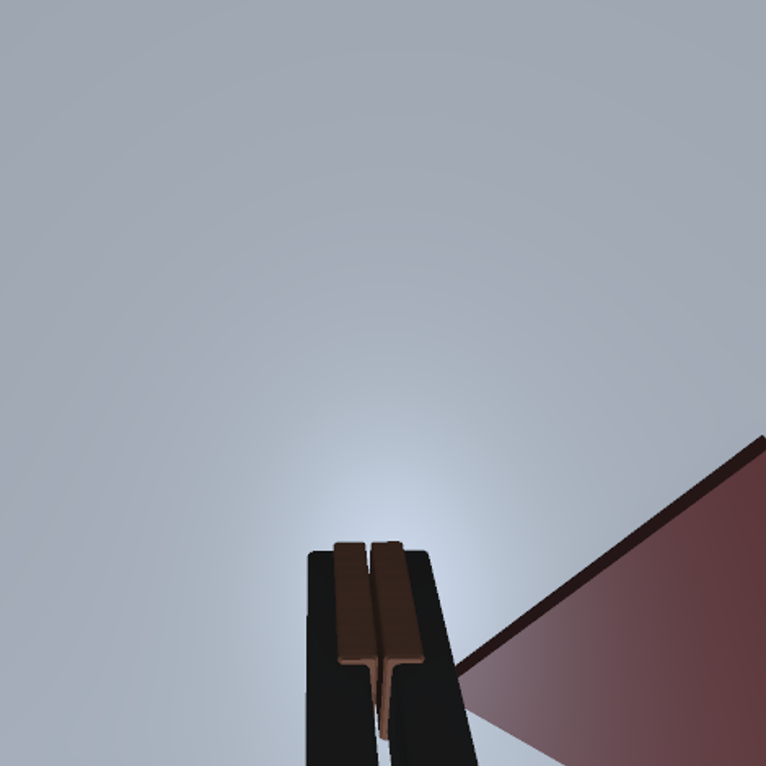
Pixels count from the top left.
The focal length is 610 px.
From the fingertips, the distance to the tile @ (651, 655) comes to 0.086 m.
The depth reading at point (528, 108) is 0.103 m.
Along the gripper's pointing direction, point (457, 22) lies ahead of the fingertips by 0.021 m.
